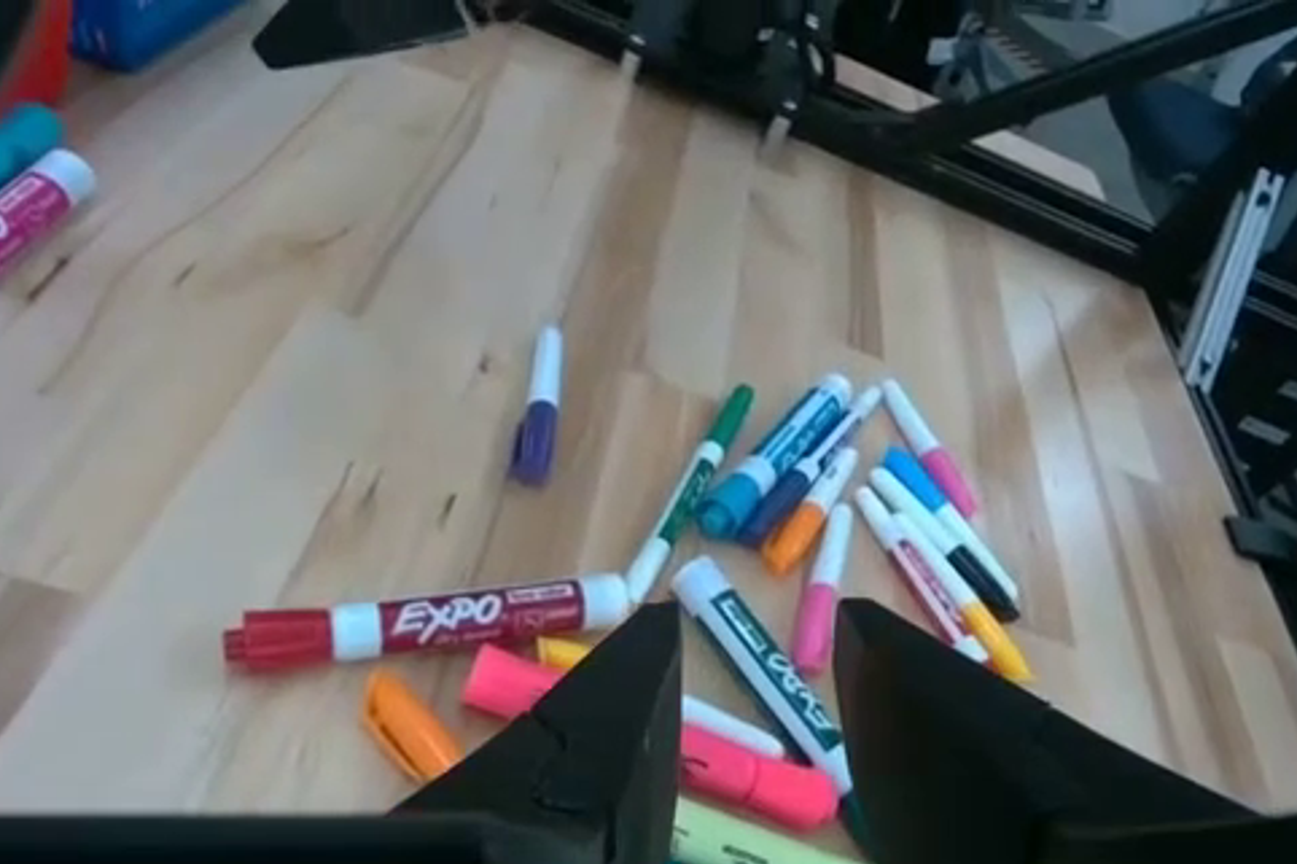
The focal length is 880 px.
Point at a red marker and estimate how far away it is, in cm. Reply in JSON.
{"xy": [289, 636], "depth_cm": 24.7}
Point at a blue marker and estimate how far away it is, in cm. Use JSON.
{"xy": [816, 413], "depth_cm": 39.3}
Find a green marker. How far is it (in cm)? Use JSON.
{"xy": [676, 512], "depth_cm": 33.5}
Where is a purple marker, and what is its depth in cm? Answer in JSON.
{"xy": [534, 440], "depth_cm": 33.3}
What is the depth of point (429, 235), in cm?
40.2
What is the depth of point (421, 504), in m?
0.31
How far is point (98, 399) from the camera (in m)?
0.29
